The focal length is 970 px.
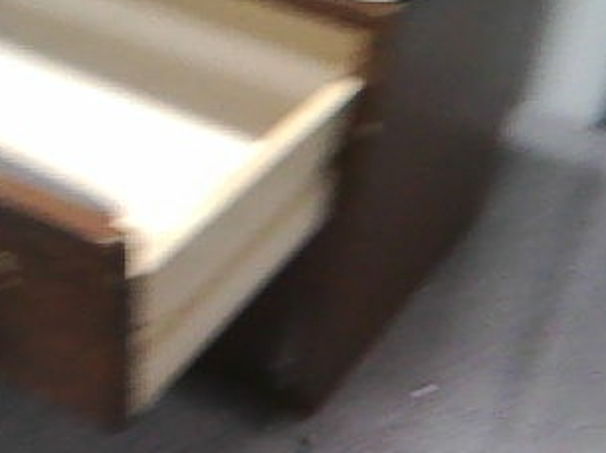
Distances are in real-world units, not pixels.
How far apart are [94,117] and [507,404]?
258 mm

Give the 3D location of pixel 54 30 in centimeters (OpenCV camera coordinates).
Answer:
(-13.4, -10.5, 53.1)

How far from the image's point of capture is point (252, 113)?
477 mm

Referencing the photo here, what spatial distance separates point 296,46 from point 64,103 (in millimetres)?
115

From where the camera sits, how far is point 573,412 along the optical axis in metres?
0.51

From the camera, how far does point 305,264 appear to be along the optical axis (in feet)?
1.45

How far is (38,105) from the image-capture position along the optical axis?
1.540 ft

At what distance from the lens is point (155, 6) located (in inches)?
20.15

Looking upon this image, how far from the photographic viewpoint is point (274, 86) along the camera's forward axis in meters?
0.50

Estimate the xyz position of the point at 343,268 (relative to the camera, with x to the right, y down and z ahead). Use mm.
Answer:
(18, 19, 440)

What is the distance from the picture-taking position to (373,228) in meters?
0.46

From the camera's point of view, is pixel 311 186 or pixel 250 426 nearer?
pixel 311 186

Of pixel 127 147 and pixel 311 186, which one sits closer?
pixel 311 186

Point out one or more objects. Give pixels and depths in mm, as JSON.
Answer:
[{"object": "dark brown wooden drawer", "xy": [80, 260], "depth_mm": 281}]

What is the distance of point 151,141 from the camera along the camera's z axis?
1.484 feet

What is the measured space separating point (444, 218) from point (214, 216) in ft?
0.92

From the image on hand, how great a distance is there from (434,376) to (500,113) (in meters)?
0.17

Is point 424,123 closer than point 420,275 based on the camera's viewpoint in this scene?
Yes
